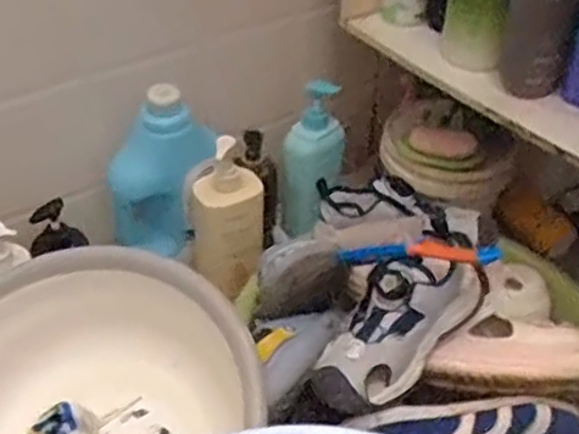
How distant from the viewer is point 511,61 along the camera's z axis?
0.820 meters

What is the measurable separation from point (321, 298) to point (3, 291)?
0.335 meters

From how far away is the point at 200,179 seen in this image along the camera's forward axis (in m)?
0.885

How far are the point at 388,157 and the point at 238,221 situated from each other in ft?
0.791

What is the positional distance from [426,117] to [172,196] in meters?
0.367

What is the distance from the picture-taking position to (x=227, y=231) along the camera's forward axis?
2.976ft

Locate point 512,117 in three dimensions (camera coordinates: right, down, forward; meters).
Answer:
(0.232, -0.103, 0.779)

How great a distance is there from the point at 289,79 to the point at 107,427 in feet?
1.831

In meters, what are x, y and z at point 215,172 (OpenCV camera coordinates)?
(-0.089, -0.053, 0.885)

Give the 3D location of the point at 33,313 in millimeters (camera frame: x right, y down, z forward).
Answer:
(-263, 100, 756)

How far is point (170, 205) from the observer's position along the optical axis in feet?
3.063

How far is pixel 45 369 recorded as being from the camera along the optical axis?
0.758m

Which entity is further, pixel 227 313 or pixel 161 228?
pixel 161 228

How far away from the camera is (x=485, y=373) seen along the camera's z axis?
0.687m

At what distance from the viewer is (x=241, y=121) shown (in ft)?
3.464

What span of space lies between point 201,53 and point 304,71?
17.7cm

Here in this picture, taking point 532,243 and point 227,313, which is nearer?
point 227,313

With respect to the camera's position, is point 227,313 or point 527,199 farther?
point 527,199

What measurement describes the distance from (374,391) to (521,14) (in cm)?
43.4

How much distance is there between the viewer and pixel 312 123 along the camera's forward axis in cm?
95.6

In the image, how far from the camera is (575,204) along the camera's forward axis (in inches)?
43.78

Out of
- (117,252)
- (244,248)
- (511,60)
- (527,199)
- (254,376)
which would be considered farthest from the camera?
(527,199)

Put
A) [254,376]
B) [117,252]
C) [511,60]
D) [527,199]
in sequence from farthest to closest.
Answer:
1. [527,199]
2. [511,60]
3. [117,252]
4. [254,376]
